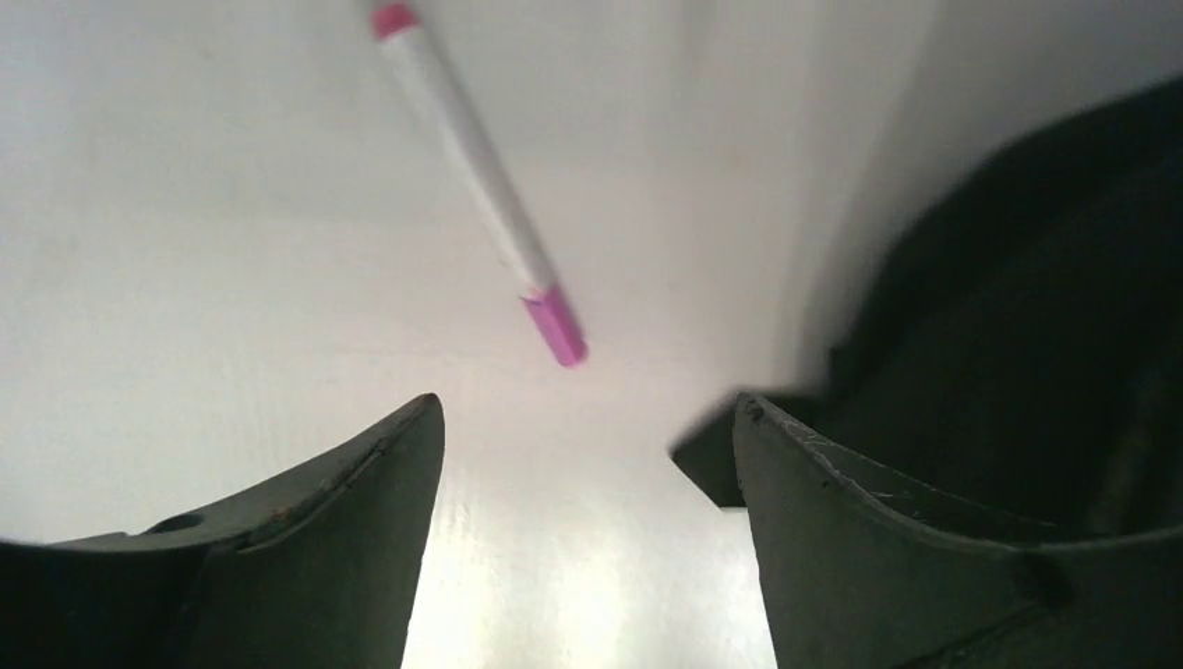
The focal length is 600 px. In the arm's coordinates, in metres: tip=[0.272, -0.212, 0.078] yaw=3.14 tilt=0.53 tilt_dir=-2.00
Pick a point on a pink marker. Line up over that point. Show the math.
Pink marker: pixel (405, 41)
Going straight down, the gripper lands at: (546, 320)
Gap right in the image ≈ -0.036 m
Gap up in the image ≈ 0.087 m
Image right, in the arm's axes = (cos(yaw), sin(yaw)) = (cos(3.14), sin(3.14)) = (-1.000, 0.002)
Image up, in the arm's axes = (-sin(yaw), cos(yaw)) = (-0.002, -1.000)
Move = gap right · image right + gap up · image up = -0.036 · (-1.000, 0.002) + 0.087 · (-0.002, -1.000) = (0.036, -0.087) m
Target = tip + move = (0.272, -0.212) + (0.036, -0.087) = (0.308, -0.299) m
Distance to move = √(0.036² + (-0.087)²) = 0.094 m
Lined up to begin with (within 0.02 m)? 0.094 ≥ 0.02, so no
